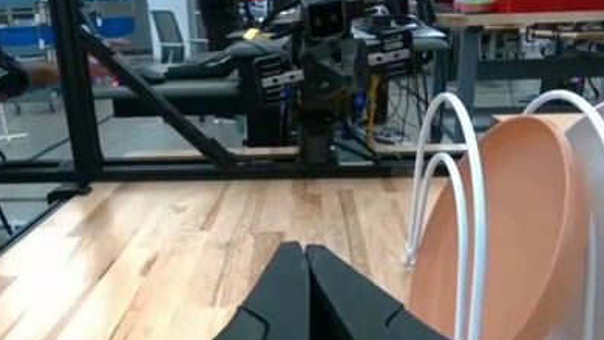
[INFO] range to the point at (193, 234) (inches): 25
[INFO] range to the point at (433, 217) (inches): 17
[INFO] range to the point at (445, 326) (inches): 15
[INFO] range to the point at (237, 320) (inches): 3
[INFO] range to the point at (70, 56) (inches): 30
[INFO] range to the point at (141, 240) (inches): 24
